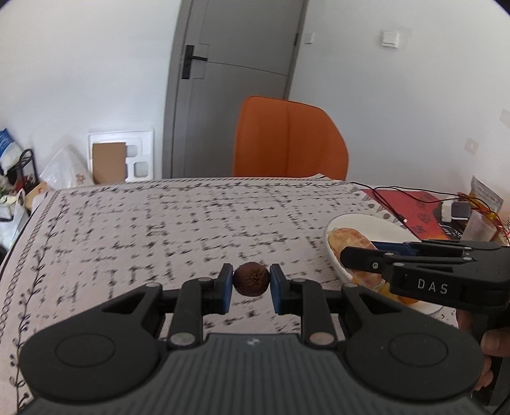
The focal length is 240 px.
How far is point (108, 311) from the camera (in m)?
0.07
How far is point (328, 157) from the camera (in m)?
0.84
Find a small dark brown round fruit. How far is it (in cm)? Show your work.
Location: (252, 275)
Edge pixels: (251, 262), (251, 296)
Size in pixels = 296 - 262 = 34 px
True size ≈ 2.0 cm
Depth = focal length × true size / size in pixels = 240 × 2.0 / 34 = 14.1 cm
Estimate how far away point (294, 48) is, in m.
1.44
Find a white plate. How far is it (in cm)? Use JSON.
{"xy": [374, 228], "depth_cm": 35.7}
